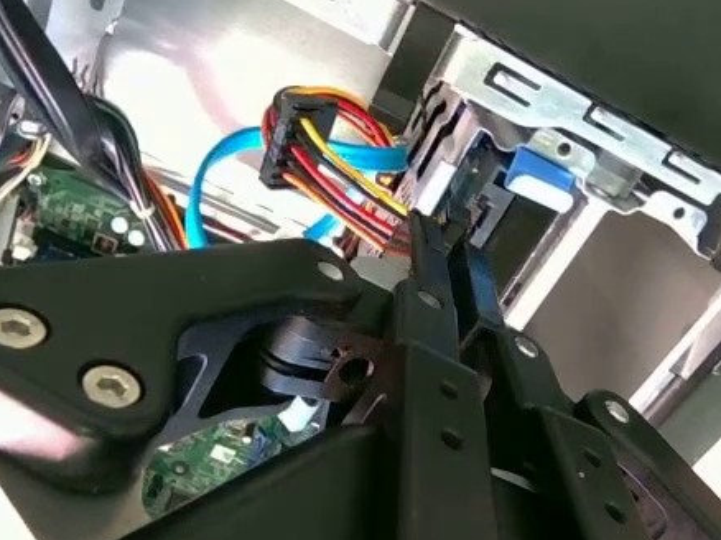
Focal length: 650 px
quick q: the surface at 30,135 under 50cm from the cam? Return JSON.
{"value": true}
Is the surface at 514,418 at a shallower depth than the surface at 79,336? Return JSON.
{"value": false}
What distance separates the surface at 591,303 from the camera? (in cm) Return JSON.
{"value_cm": 27.0}
camera to the surface at 710,51 distance pls
(in cm) Return JSON.
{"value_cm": 13.3}
Distance of the surface at 246,392 relative to the surface at 591,303? (in cm) Return JSON.
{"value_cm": 19.8}
